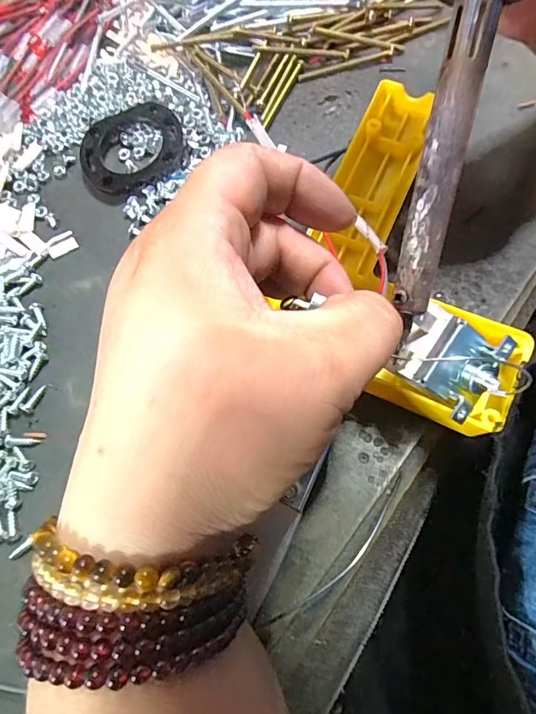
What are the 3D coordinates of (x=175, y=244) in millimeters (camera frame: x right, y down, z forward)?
(-22, -27, 103)

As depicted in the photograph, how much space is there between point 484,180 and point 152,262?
0.202 m

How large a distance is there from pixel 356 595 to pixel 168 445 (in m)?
0.133

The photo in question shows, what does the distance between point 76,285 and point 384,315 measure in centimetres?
17.0

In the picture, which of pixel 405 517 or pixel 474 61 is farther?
pixel 405 517

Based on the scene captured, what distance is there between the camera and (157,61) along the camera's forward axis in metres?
0.256

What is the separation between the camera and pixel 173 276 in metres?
0.100

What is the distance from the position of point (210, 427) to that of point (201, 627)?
45 mm

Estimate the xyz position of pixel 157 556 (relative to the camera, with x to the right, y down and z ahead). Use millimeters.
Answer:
(-22, 41, 87)

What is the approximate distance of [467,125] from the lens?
0.118 m

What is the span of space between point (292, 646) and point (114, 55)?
1.083 ft

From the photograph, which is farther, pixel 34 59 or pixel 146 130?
pixel 34 59

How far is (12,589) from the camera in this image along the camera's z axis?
17.3 centimetres

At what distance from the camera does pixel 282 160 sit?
0.131m

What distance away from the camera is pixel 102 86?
0.257 m

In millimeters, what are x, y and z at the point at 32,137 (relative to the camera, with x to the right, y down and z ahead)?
(-138, -128, 250)

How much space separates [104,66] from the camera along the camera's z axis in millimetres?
262

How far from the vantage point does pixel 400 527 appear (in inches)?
7.29

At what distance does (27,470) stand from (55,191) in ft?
0.501

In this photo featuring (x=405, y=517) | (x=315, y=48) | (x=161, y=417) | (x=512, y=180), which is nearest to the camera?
(x=161, y=417)

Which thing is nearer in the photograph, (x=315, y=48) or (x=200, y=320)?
(x=200, y=320)

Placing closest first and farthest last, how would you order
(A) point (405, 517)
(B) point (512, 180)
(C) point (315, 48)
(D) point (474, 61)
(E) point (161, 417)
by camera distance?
1. (E) point (161, 417)
2. (D) point (474, 61)
3. (A) point (405, 517)
4. (B) point (512, 180)
5. (C) point (315, 48)

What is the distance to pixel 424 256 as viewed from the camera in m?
0.131
